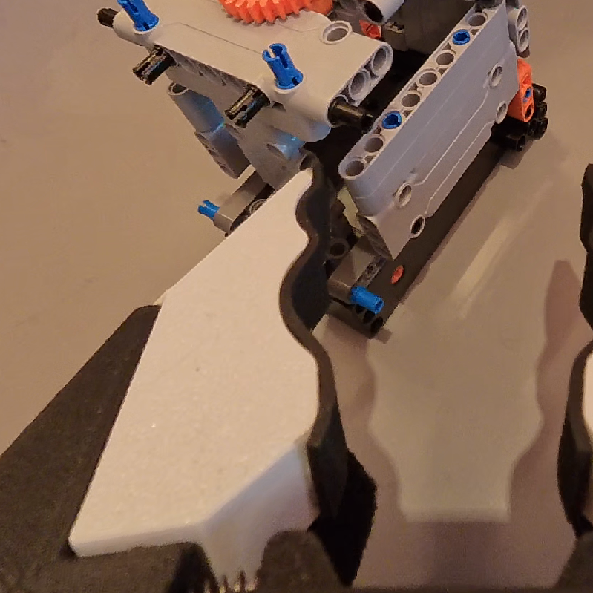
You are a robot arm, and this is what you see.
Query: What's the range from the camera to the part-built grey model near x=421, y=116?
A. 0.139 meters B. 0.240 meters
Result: A.
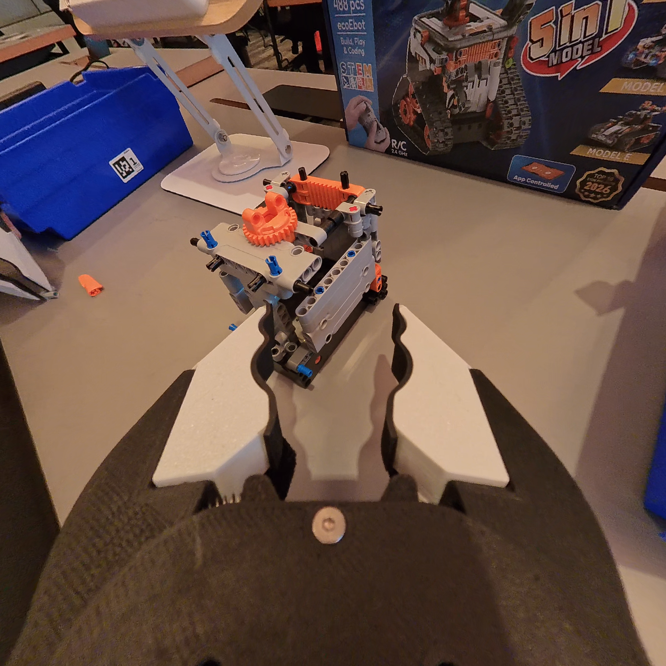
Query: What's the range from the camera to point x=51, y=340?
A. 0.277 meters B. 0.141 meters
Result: A.
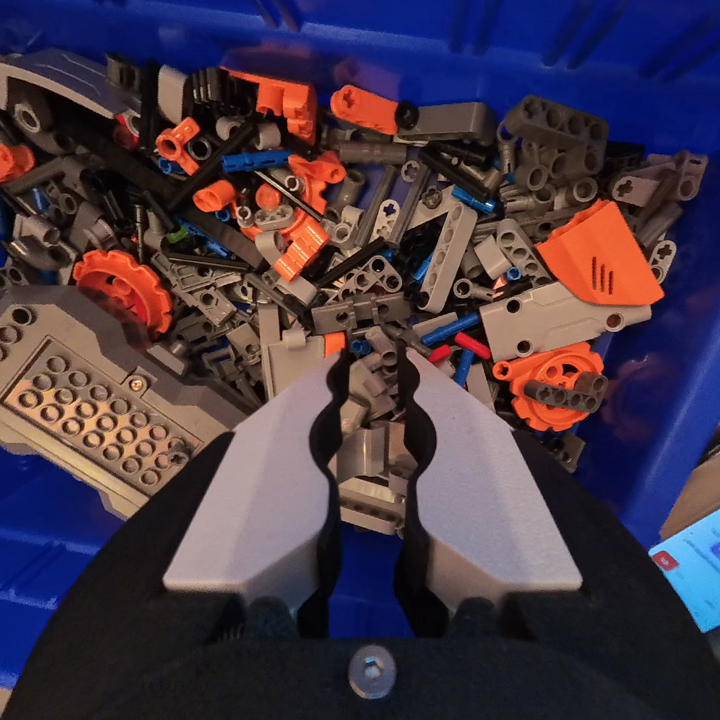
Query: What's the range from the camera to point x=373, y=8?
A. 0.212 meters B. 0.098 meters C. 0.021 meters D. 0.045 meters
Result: B.
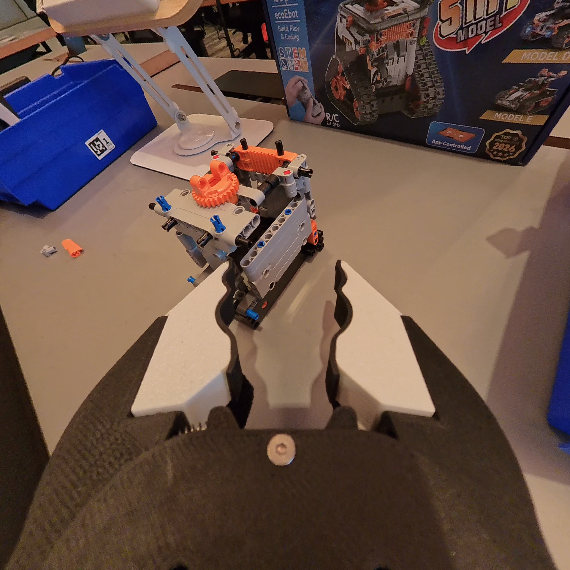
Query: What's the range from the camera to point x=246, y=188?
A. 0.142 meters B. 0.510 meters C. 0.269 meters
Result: A.
